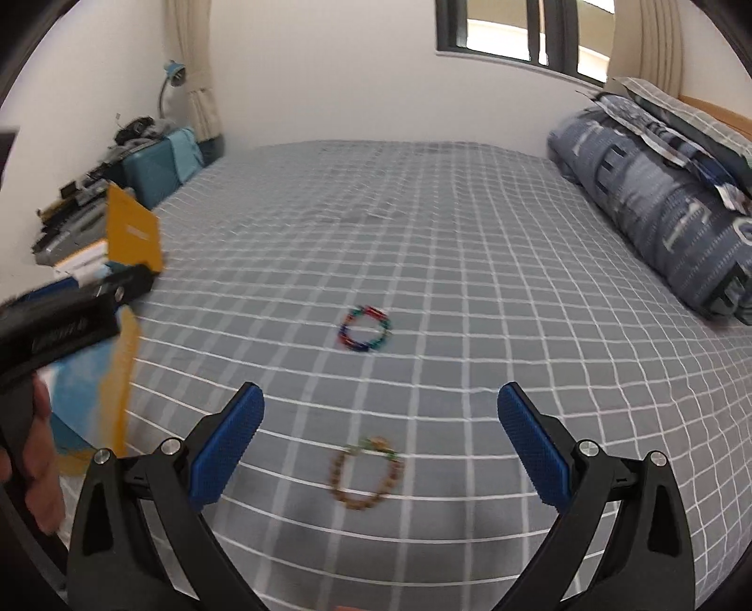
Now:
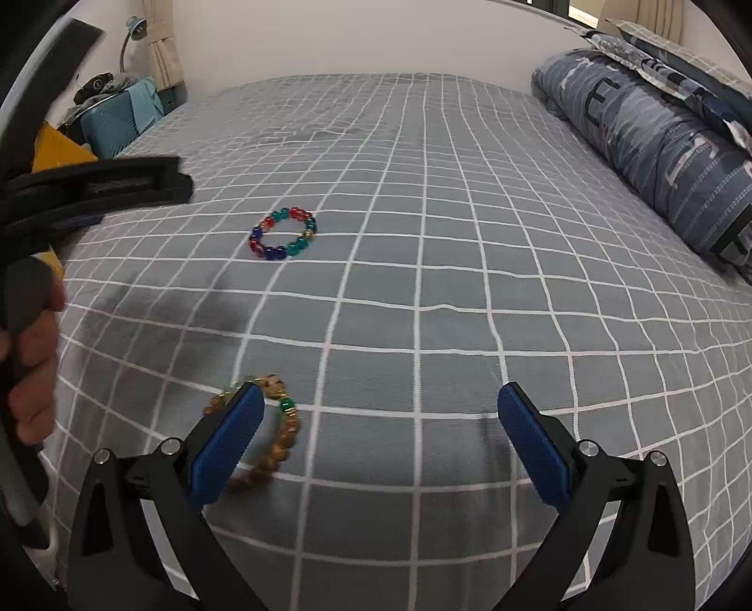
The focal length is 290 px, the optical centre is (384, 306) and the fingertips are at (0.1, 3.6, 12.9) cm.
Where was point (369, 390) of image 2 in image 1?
[441, 444]
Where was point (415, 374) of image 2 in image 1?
[469, 435]
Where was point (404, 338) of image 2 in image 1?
[460, 411]
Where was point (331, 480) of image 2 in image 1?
[422, 496]
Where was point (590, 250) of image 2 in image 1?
[588, 332]
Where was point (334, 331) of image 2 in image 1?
[415, 408]
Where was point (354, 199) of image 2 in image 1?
[412, 298]
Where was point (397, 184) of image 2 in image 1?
[442, 283]
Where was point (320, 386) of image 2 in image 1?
[410, 442]
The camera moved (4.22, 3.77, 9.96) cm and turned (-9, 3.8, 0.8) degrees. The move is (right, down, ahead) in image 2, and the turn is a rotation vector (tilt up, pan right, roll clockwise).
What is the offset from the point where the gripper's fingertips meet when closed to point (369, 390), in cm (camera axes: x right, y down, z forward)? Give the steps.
In image 1: (441, 444)
Lens distortion: too large to triangulate
Estimated depth ≈ 14.4 cm
Right of the camera = (x - centre x) × depth / focal length = (369 - 384) × 14.4 / 290 = -0.7 cm
Down from the camera = (y - centre y) × depth / focal length = (390 - 306) × 14.4 / 290 = 4.2 cm
From the fingertips = (right, down, depth) - fingertips = (-0.7, 4.2, 14.4) - (0.1, 3.6, 12.9) = (-0.8, 0.6, 1.5) cm
Would closing now pinch that exact spot? maybe
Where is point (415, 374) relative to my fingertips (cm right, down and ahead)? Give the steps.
In image 1: (469, 435)
Lens distortion: too large to triangulate
Estimated depth ≈ 15.1 cm
Right of the camera ≈ 1.7 cm
Down from the camera ≈ 3.7 cm
From the fingertips = (right, down, depth) - fingertips = (1.7, 3.7, 15.1) - (0.1, 3.6, 12.9) = (1.6, 0.1, 2.2) cm
Would closing now pinch that exact spot? no
